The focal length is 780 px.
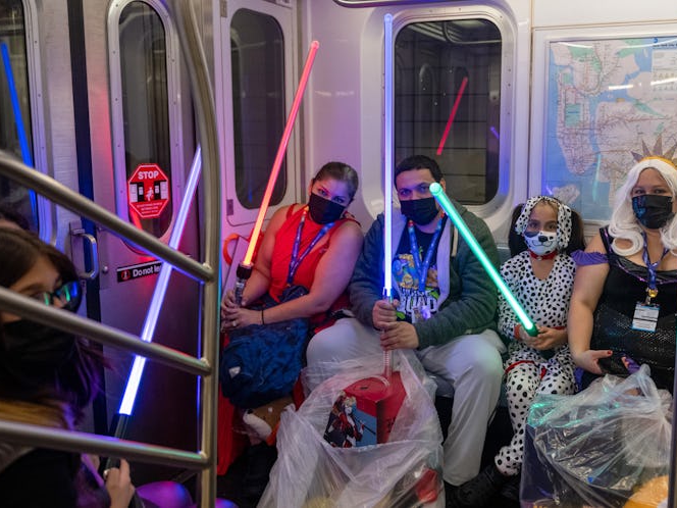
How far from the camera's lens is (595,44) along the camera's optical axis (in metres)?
3.94

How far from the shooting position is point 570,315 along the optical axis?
3.42 meters

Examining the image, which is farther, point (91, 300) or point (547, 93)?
point (547, 93)

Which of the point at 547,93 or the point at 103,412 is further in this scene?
the point at 547,93

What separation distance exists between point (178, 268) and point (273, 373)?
2544mm

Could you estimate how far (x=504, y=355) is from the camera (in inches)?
146

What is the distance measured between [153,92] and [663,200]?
2218 mm

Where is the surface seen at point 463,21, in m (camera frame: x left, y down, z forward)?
(-0.67, -1.25, 4.20)

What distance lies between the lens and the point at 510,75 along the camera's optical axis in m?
4.12

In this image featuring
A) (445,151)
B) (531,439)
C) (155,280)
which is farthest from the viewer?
(445,151)

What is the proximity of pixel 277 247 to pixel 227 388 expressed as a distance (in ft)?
2.74

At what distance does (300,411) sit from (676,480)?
233 cm

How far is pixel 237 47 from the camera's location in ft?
13.5

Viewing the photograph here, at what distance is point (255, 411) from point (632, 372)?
1.65 meters

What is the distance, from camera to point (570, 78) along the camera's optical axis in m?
4.00

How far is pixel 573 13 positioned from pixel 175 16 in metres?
3.30

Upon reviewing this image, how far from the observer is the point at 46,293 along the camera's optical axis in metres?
1.20

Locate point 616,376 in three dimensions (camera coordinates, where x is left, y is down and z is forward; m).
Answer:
(-1.10, 0.49, 3.12)

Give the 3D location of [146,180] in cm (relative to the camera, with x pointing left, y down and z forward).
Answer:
(85, -33, 341)

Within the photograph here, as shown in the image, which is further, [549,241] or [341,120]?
[341,120]

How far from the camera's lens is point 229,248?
13.6ft

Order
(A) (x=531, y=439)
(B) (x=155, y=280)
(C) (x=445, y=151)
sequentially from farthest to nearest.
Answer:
1. (C) (x=445, y=151)
2. (B) (x=155, y=280)
3. (A) (x=531, y=439)

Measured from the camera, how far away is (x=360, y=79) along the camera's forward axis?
4426 mm
